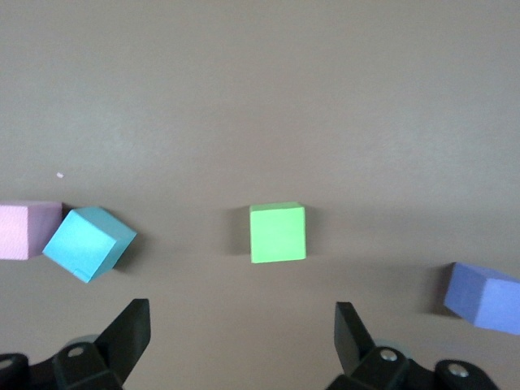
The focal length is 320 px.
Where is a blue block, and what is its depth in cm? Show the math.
Position in the image: (91, 239)
Endpoints: (69, 270), (109, 213)
Size in pixels = √((109 − 69)² + (270 − 213)²) = 70 px
True size ≈ 7.9 cm
Distance = focal length × true size ÷ size in pixels = 320 × 7.9 ÷ 70 = 36.1 cm
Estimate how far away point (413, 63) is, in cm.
39.7
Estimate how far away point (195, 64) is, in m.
0.388
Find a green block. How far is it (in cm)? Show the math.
Position in the image: (277, 223)
Endpoints: (250, 233), (305, 231)
Size in pixels = √((305 − 250)² + (233 − 231)²) = 55 px
True size ≈ 6.0 cm
Distance = focal length × true size ÷ size in pixels = 320 × 6.0 ÷ 55 = 34.9 cm
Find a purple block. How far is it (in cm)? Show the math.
Position in the image: (29, 223)
Endpoints: (30, 201), (30, 257)
Size in pixels = 257 − 201 = 56 px
True size ≈ 6.2 cm
Distance = focal length × true size ÷ size in pixels = 320 × 6.2 ÷ 56 = 35.4 cm
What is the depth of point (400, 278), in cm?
42.1
